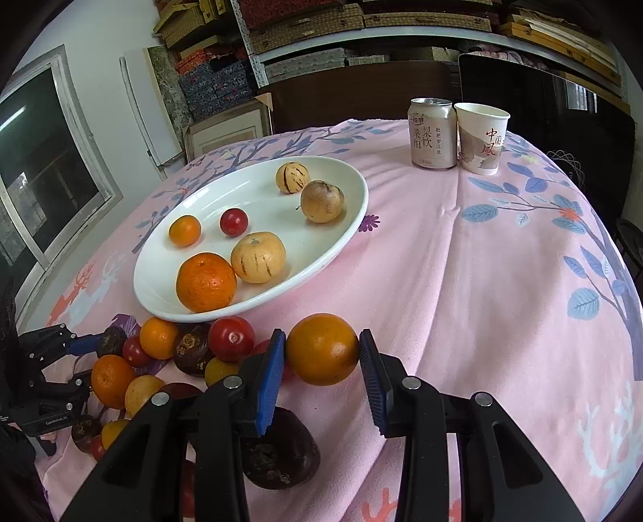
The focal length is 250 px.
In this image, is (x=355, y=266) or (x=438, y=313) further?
(x=355, y=266)

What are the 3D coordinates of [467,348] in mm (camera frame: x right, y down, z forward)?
(85, 44, 123)

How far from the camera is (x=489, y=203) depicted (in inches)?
7.94

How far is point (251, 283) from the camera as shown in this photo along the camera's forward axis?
0.630ft

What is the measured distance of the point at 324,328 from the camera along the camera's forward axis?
114mm

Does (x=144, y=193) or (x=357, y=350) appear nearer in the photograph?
(x=357, y=350)

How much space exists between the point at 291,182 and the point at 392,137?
0.229 m

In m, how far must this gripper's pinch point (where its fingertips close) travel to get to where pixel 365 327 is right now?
0.036

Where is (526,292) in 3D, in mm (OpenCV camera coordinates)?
(140, 13, 128)

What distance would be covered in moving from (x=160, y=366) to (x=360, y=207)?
21.1 centimetres

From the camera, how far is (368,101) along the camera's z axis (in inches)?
33.68

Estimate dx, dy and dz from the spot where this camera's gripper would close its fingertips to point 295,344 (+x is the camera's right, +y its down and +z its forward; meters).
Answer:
(-0.014, -0.003, -0.016)

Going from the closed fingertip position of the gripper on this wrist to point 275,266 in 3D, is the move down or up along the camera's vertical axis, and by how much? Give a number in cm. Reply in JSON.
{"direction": "up", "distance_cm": 4.2}

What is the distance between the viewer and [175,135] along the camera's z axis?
1177 mm

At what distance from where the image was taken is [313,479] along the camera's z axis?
9.5cm

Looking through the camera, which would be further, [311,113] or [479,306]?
[311,113]

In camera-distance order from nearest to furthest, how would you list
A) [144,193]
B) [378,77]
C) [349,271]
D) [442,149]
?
[349,271], [442,149], [378,77], [144,193]

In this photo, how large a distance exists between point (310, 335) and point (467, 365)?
91 millimetres

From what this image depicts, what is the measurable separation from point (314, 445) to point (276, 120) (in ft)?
4.166

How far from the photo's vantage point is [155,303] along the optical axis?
17.3 centimetres

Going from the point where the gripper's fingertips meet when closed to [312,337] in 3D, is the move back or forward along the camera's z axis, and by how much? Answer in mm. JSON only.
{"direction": "back", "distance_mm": 18}

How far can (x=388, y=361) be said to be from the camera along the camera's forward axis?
0.093 m

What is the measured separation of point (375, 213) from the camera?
23.2cm

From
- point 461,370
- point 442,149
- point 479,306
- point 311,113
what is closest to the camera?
point 461,370

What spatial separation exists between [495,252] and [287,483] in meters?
0.207

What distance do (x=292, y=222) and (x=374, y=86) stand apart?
947 millimetres

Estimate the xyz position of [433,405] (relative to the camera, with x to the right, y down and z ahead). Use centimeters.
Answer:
(3.5, 4.2, 6.5)
